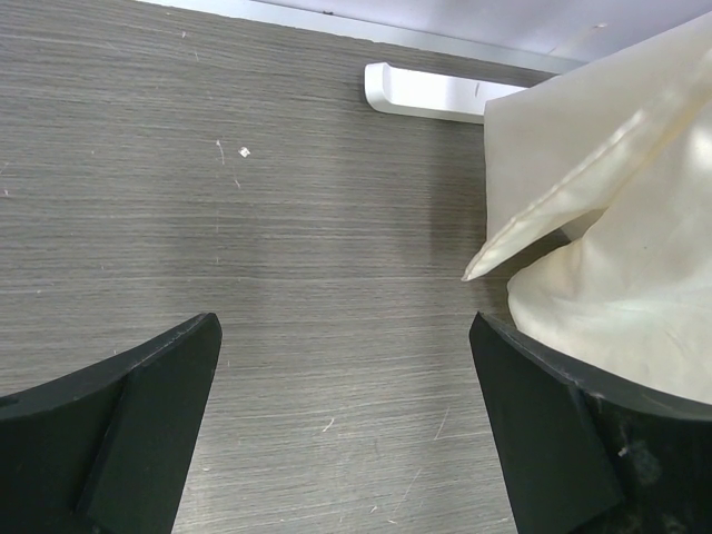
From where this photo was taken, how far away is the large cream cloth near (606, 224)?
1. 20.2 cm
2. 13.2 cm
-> 1
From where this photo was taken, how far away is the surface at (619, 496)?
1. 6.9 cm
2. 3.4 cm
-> 1
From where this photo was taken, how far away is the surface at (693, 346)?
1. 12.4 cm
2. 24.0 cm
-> 2
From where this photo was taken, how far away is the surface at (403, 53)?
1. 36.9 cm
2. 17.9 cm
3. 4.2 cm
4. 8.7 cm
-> 1
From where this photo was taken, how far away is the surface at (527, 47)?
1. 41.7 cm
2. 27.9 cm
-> 1
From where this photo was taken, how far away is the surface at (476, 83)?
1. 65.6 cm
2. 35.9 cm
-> 2
